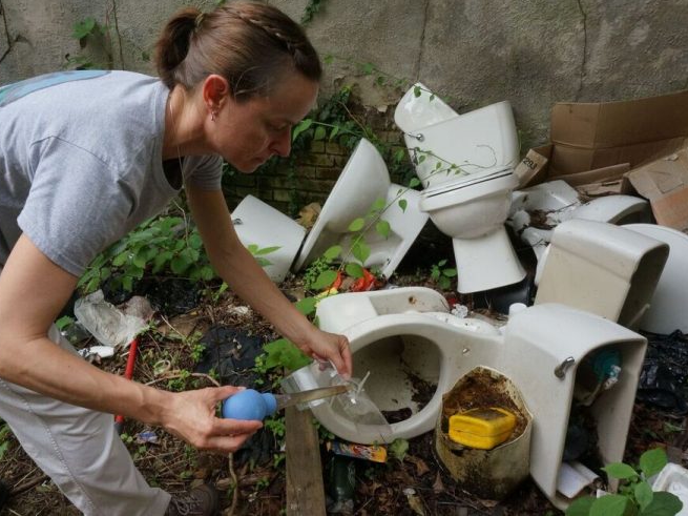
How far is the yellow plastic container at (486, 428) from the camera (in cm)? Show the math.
Edges: (447, 427), (516, 427)
Actual span ≈ 18.6 cm
Span in the image = 516 - 447 = 69 px
Focal length ≈ 500 px
Distance = focal length · actual span / span in the image = 500 · 18.6 / 69 = 134.8 cm
